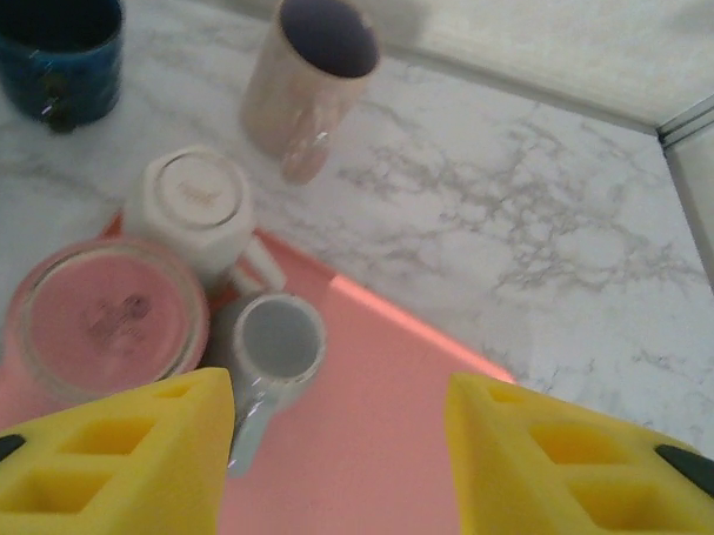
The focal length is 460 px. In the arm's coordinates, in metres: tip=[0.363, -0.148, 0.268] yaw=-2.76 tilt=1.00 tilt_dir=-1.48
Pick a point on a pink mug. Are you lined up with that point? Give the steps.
Pink mug: at (108, 316)
Where the gripper would land if lowered straight down: (184, 433)
Offset right in the image ~ -0.054 m
Offset up in the image ~ 0.045 m
Image right, in the arm's axes = (cos(yaw), sin(yaw)) = (cos(-2.76), sin(-2.76)) = (-0.928, -0.372)
Image up, in the arm's axes = (-sin(yaw), cos(yaw)) = (0.372, -0.928)
Move = offset right * image right + offset up * image up = -0.054 * (-0.928, -0.372) + 0.045 * (0.372, -0.928) = (0.067, -0.022) m
Goal = tip + move = (0.363, -0.148) + (0.067, -0.022) = (0.430, -0.170) m
Distance to move = sqrt(0.067**2 + (-0.022)**2) = 0.071 m
Lined up (within 0.02 m)? 0.071 >= 0.02, so no
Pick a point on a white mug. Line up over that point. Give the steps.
White mug: at (191, 200)
Where the gripper would land if lowered straight down: (184, 433)
Offset right in the image ~ -0.026 m
Offset up in the image ~ 0.114 m
Image right, in the arm's axes = (cos(yaw), sin(yaw)) = (cos(-2.76), sin(-2.76)) = (-0.928, -0.372)
Image up, in the arm's axes = (-sin(yaw), cos(yaw)) = (0.372, -0.928)
Move = offset right * image right + offset up * image up = -0.026 * (-0.928, -0.372) + 0.114 * (0.372, -0.928) = (0.067, -0.096) m
Goal = tip + move = (0.363, -0.148) + (0.067, -0.096) = (0.430, -0.244) m
Distance to move = sqrt(0.067**2 + (-0.096)**2) = 0.117 m
Lined up already (within 0.02 m)? 0.117 >= 0.02, so no
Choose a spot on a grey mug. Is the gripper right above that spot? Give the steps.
Grey mug: at (269, 343)
Where the gripper would land if lowered straight down: (184, 433)
Offset right in the image ~ 0.026 m
Offset up in the image ~ 0.044 m
Image right, in the arm's axes = (cos(yaw), sin(yaw)) = (cos(-2.76), sin(-2.76)) = (-0.928, -0.372)
Image up, in the arm's axes = (-sin(yaw), cos(yaw)) = (0.372, -0.928)
Move = offset right * image right + offset up * image up = 0.026 * (-0.928, -0.372) + 0.044 * (0.372, -0.928) = (-0.008, -0.051) m
Goal = tip + move = (0.363, -0.148) + (-0.008, -0.051) = (0.355, -0.199) m
Distance to move = sqrt((-0.008)**2 + (-0.051)**2) = 0.052 m
Lined up (within 0.02 m)? 0.052 >= 0.02, so no
